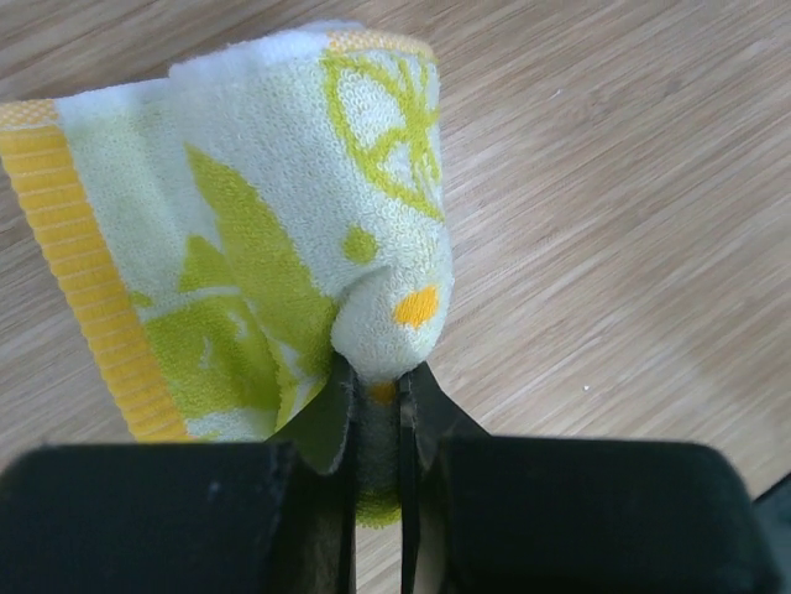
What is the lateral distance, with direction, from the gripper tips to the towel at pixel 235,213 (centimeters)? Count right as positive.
-3.4
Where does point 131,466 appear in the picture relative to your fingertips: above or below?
below
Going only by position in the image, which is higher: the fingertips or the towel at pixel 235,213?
the towel at pixel 235,213
